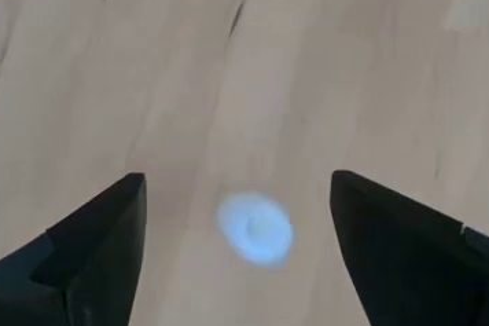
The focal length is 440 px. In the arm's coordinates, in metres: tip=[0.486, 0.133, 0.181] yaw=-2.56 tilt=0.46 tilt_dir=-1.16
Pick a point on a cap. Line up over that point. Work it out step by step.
Cap: at (256, 229)
Where the gripper would land: (193, 171)
Gap right in the picture ≈ 0.041 m
Gap up in the picture ≈ -0.038 m
Picture right, in the arm's axes = (cos(yaw), sin(yaw)) = (cos(-2.56), sin(-2.56)) = (-0.836, -0.549)
Picture up, in the arm's axes = (-sin(yaw), cos(yaw)) = (0.549, -0.836)
Move = gap right × picture right + gap up × picture up = 0.041 × (-0.836, -0.549) + (-0.038) × (0.549, -0.836) = (-0.055, 0.009) m
New position = tip + move = (0.486, 0.133) + (-0.055, 0.009) = (0.431, 0.142) m
Length of the move = √((-0.055)² + 0.009²) = 0.056 m
Lined up before moving (within 0.02 m)? 0.056 ≥ 0.02, so no
